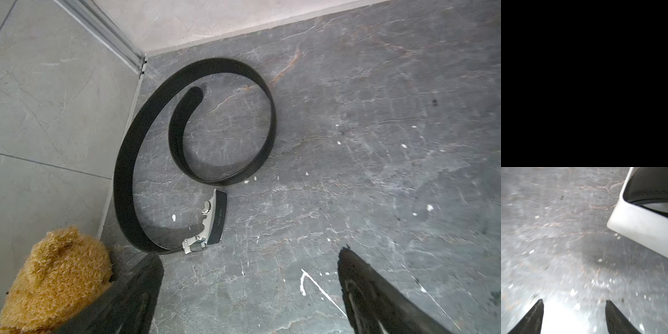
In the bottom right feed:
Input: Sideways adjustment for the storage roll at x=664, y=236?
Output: 106 millimetres right, more or less.
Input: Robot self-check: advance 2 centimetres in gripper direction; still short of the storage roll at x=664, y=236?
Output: Yes
